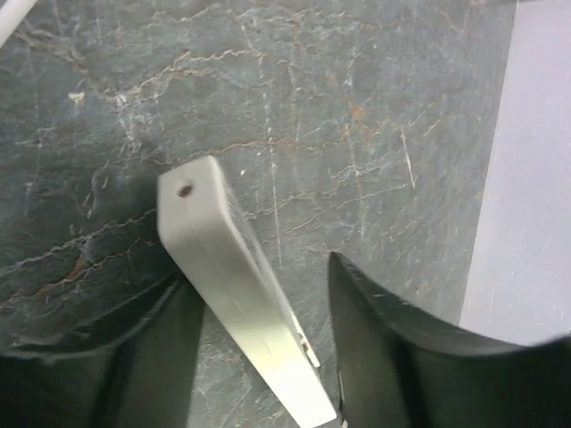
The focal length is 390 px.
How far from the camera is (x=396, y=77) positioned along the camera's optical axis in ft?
0.907

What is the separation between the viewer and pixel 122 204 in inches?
4.76

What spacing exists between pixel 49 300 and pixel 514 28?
0.755m

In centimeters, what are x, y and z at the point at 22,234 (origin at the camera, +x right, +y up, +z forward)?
(-7.0, -0.6, 9.9)

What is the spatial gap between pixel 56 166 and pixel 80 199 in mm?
12

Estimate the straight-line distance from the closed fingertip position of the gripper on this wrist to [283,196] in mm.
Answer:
49

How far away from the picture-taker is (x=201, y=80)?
138mm

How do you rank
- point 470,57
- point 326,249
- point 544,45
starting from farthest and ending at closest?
point 544,45, point 470,57, point 326,249

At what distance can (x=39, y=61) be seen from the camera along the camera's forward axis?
0.314ft

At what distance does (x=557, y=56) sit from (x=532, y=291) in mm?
365

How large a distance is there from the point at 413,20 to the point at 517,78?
44.8 cm

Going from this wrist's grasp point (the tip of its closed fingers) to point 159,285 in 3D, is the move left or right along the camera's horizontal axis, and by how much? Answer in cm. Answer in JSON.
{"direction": "left", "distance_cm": 2.8}

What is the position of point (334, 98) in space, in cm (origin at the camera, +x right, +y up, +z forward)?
(2.6, 6.3, 21.3)

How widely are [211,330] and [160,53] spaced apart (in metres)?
0.110

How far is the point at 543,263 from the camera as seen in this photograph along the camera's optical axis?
0.609 m

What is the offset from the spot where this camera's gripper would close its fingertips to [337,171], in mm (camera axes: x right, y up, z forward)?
(38, 44, 81)

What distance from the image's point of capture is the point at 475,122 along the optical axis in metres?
0.501

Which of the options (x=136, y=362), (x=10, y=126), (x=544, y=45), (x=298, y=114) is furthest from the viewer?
(x=544, y=45)

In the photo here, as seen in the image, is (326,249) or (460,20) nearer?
(326,249)

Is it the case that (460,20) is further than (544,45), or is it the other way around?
(544,45)

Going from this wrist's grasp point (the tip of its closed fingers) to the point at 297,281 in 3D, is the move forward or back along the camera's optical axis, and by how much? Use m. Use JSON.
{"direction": "forward", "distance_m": 0.064}

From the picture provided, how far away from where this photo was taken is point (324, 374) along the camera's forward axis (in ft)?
0.848

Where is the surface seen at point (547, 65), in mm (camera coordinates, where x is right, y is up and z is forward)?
(407, 231, 611)

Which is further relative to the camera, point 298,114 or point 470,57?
point 470,57

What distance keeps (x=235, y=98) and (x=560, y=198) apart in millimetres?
627

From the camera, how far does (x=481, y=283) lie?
651 mm

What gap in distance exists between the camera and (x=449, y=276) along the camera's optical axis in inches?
20.41
